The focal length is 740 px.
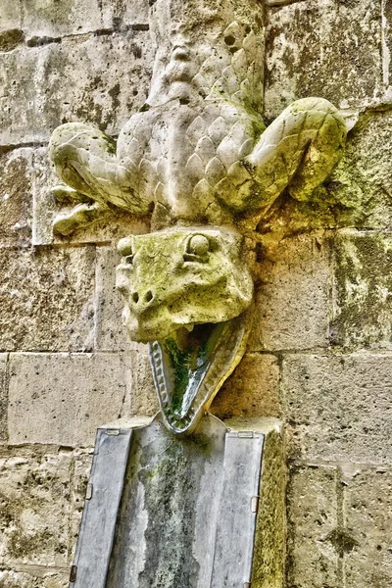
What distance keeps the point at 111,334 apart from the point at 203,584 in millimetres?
893

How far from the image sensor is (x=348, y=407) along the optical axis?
2.22 m

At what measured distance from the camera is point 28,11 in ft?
9.43

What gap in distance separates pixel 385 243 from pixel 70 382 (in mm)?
1175

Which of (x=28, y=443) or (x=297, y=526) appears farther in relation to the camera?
(x=28, y=443)

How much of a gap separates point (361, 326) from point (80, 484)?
1097mm

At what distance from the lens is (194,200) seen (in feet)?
7.37

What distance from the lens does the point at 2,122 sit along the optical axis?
9.41ft

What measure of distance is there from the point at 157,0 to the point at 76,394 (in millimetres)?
1365

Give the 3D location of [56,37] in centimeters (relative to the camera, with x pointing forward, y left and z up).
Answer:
(280, 53, 97)

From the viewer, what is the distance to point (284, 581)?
2.22 m

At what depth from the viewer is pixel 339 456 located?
222cm

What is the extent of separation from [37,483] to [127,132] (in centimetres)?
125

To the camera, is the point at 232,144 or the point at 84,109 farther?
the point at 84,109

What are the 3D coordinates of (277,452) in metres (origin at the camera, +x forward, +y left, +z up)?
(2.22, -0.24, -0.47)

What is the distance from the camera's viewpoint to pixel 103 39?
2.72 m

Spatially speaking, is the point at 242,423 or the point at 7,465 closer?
the point at 242,423

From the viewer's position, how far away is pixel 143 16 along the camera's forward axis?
2.67m

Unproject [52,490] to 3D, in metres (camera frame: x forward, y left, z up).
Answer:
(2.58, 0.50, -0.68)

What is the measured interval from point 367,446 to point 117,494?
0.75 metres

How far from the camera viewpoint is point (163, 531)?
2170 millimetres
